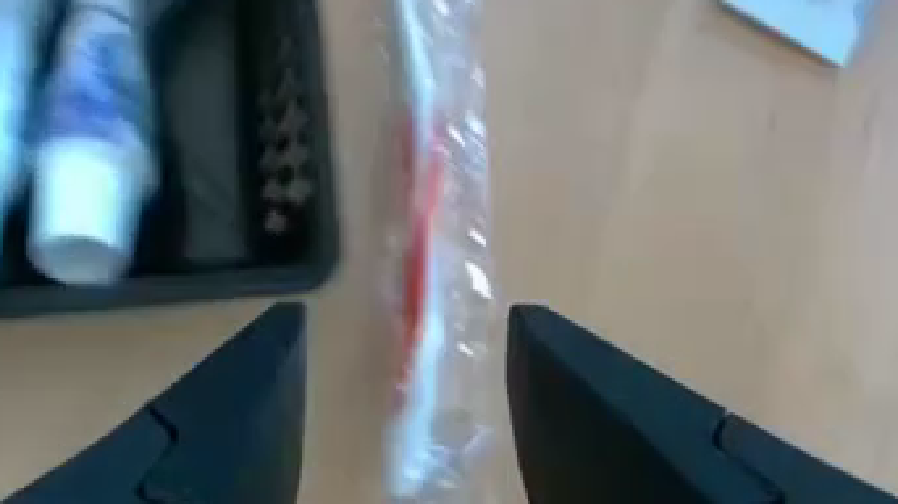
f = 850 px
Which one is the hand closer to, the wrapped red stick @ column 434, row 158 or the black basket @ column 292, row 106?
The black basket.
